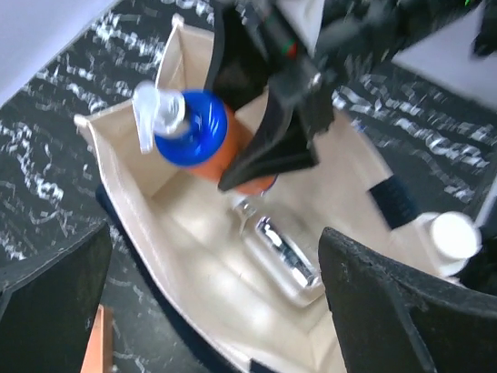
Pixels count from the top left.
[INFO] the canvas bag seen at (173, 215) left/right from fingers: Left 0.06 meters
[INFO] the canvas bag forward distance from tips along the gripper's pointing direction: 0.22 meters
